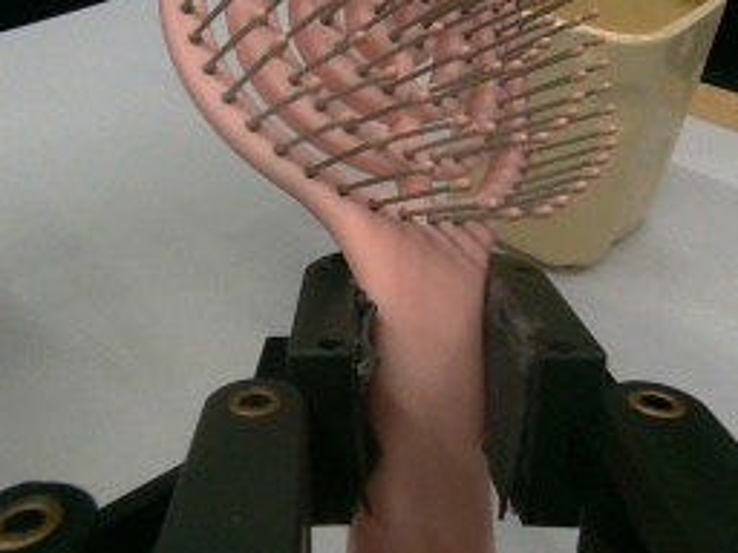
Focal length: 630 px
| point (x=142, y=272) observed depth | 28.6 cm |
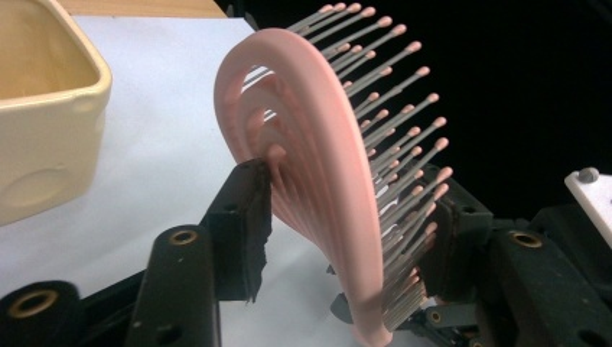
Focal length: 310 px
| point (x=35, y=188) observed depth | 17.8 cm |
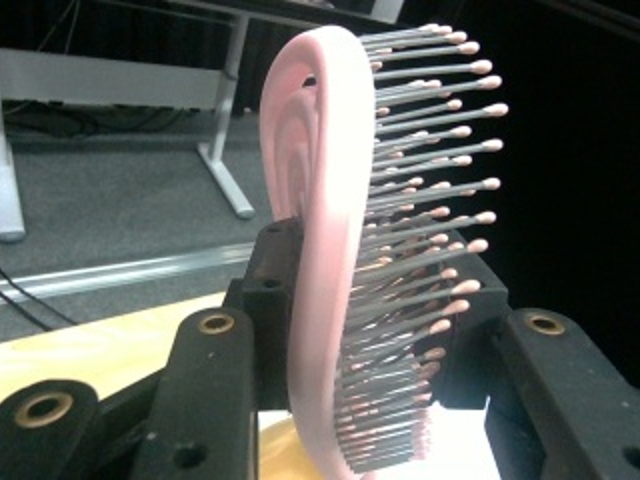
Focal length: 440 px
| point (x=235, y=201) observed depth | 163.4 cm |
